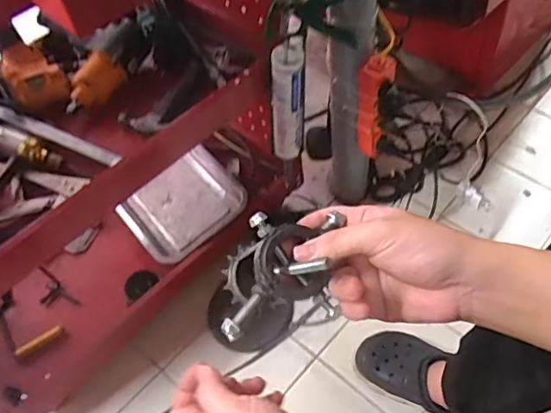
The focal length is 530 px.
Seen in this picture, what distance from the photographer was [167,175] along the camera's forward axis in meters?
1.165

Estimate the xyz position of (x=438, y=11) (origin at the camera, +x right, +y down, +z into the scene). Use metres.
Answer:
(0.326, -0.390, 1.042)

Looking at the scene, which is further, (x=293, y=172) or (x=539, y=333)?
(x=293, y=172)

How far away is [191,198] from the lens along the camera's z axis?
1.098 meters

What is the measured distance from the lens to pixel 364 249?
32.5cm

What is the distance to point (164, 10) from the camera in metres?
0.905

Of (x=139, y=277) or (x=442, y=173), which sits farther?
(x=442, y=173)

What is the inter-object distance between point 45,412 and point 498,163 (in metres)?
1.037

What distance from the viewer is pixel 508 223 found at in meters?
1.102

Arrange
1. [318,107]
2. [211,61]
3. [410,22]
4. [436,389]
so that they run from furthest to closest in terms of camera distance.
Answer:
[318,107] > [410,22] > [211,61] > [436,389]

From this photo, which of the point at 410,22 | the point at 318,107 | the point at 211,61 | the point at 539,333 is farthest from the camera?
the point at 318,107

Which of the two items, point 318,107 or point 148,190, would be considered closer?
point 148,190

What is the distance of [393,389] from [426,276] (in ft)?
1.962

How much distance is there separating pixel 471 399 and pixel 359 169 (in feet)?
1.904

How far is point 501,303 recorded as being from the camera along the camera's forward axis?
31.6 cm

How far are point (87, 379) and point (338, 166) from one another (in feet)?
2.097

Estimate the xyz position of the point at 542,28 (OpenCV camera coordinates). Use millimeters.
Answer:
(785, -522, 1514)

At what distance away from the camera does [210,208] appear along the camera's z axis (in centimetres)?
107.3

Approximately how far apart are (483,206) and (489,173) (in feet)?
0.309

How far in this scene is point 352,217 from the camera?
0.363m

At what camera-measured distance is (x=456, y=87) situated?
4.600ft

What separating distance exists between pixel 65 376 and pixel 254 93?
24.52 inches

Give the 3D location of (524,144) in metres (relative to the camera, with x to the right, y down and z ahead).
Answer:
(0.578, -0.143, 1.200)
